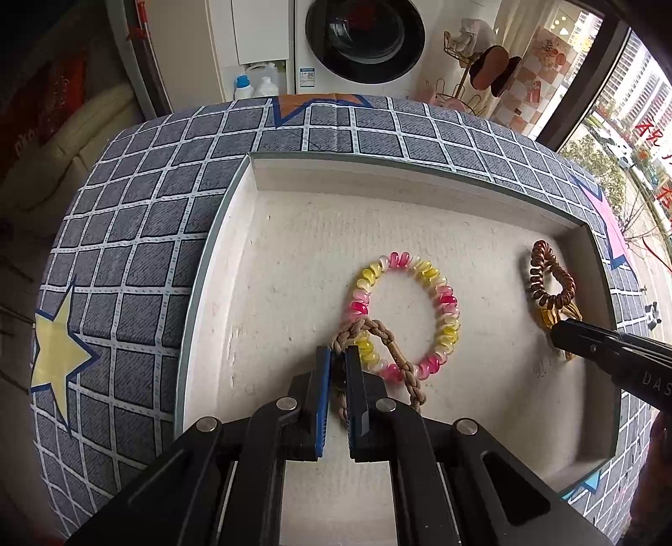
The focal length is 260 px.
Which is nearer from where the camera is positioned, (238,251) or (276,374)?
(276,374)

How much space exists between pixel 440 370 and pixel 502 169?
8.43 inches

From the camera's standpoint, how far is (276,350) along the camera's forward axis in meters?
0.13

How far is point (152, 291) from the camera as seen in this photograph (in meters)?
0.14

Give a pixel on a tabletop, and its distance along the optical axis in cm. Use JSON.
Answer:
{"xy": [139, 234], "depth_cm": 15.2}

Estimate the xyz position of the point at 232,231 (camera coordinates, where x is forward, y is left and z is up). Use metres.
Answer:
(0.136, 0.060, 0.032)

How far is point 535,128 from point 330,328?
1.10 meters

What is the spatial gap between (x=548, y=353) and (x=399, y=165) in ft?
0.54

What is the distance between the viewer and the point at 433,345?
133 mm

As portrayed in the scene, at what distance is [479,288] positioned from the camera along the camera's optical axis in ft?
0.49

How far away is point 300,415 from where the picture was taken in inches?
2.85

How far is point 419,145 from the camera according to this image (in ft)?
0.67

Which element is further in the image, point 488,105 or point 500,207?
point 488,105

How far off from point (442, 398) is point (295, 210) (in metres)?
0.14

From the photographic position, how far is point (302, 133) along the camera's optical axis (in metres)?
0.20

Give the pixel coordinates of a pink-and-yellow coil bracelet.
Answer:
(444, 303)

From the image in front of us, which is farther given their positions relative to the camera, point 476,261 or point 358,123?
point 358,123

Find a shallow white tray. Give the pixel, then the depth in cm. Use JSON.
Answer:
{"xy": [219, 269], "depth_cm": 12.4}

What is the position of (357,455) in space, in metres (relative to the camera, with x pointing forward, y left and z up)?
(0.060, -0.005, -0.046)

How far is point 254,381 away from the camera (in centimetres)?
12.2

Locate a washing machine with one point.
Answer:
(365,38)
